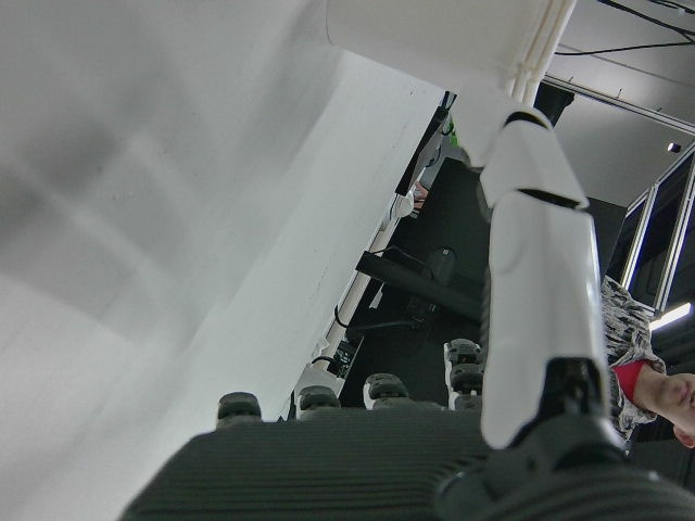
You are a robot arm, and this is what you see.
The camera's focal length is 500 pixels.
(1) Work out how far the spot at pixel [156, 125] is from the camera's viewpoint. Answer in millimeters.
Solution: 180 mm
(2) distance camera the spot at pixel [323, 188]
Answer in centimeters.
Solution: 38.7 cm
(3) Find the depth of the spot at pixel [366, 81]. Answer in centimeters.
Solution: 38.3 cm
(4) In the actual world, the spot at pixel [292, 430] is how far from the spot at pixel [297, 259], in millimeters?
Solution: 303 mm
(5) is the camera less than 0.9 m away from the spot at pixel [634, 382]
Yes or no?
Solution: no
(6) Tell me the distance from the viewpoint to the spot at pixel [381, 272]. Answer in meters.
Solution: 0.755 m
